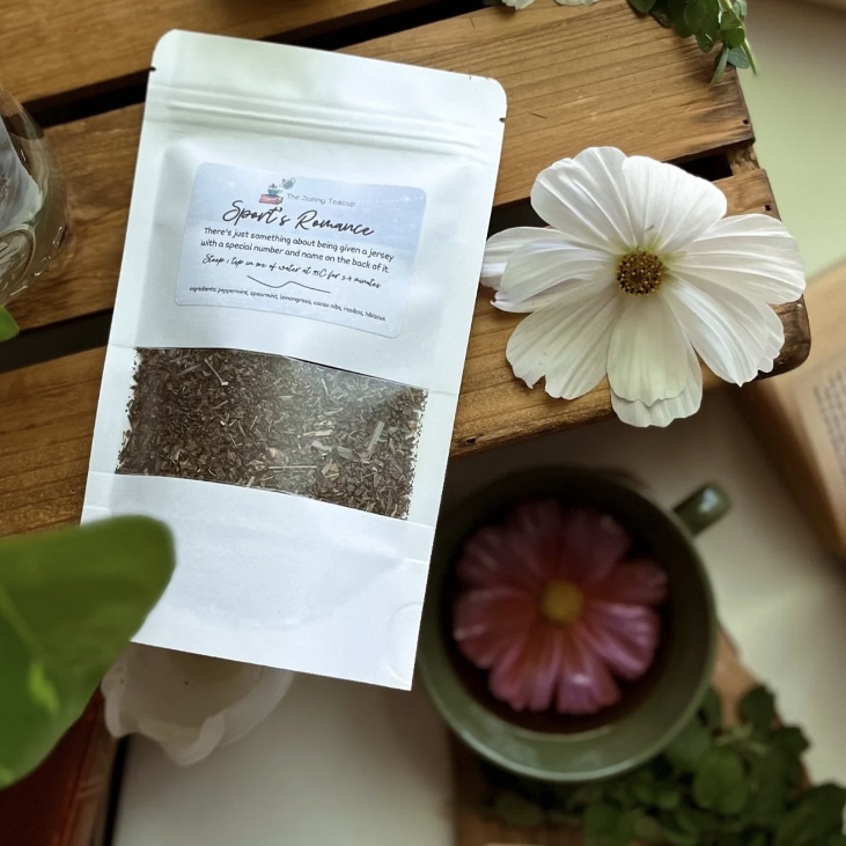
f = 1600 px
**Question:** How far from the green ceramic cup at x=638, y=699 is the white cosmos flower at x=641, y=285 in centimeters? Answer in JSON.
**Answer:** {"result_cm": 18.9}

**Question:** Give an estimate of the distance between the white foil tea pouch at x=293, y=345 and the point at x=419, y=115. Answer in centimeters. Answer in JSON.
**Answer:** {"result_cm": 8.2}

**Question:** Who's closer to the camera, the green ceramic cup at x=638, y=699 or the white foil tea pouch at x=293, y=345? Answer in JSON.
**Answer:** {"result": "white foil tea pouch"}

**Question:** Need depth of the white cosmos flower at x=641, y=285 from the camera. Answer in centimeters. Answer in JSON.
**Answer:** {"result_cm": 47.5}

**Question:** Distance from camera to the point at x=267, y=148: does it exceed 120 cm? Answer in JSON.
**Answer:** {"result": false}

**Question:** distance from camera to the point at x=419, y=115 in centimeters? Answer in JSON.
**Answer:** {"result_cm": 50.0}

